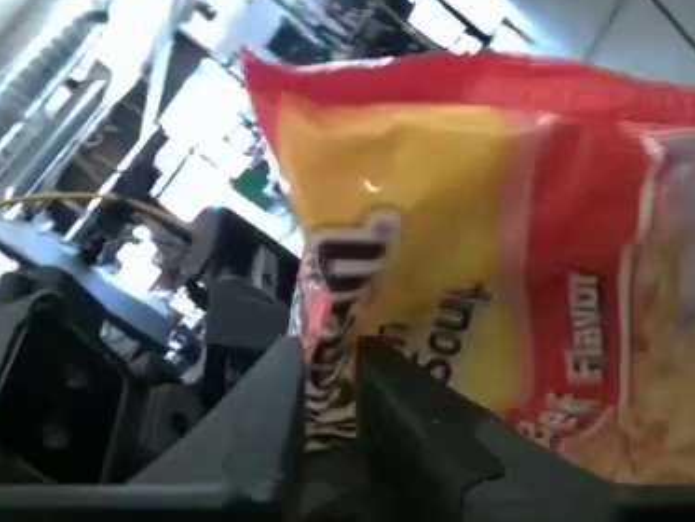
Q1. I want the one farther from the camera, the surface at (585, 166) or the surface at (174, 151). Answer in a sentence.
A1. The surface at (174, 151) is the farther one.

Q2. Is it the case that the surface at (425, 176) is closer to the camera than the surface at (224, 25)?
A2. Yes.

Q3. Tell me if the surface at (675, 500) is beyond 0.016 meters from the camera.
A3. Yes.

